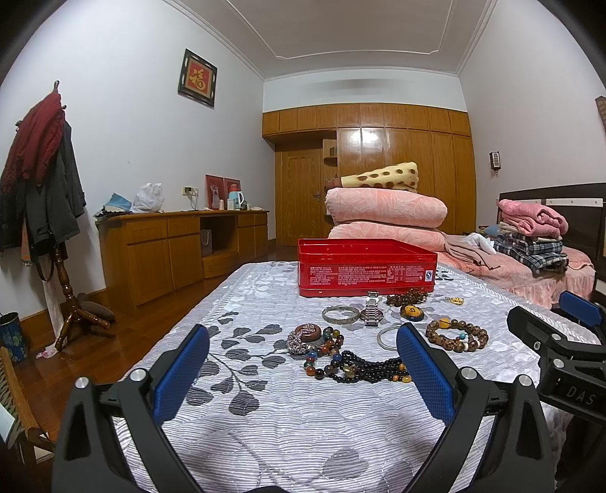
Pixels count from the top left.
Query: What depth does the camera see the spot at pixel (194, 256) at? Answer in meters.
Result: Approximately 1.82 m
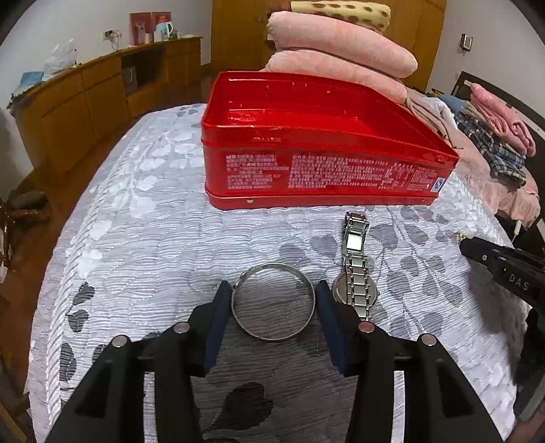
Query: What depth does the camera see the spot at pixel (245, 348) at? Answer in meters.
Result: Approximately 0.10 m
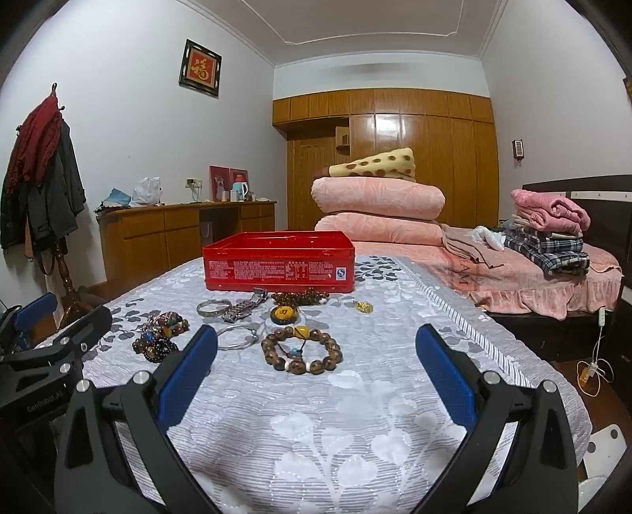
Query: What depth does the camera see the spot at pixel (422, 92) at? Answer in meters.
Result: Approximately 2.78 m
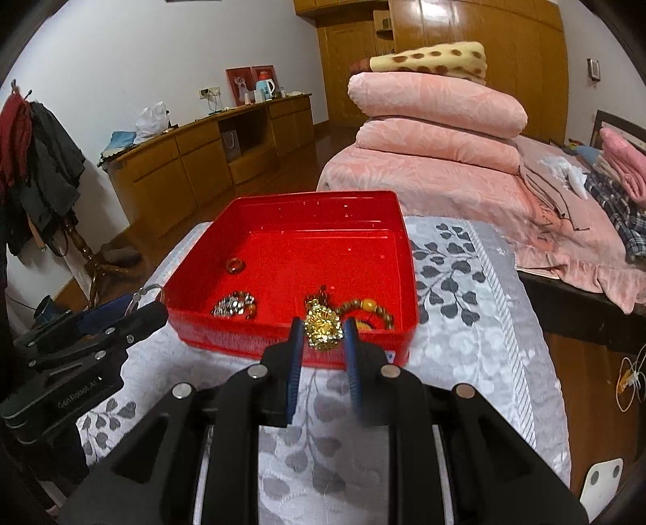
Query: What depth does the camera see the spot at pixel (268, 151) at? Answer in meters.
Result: Approximately 1.99 m
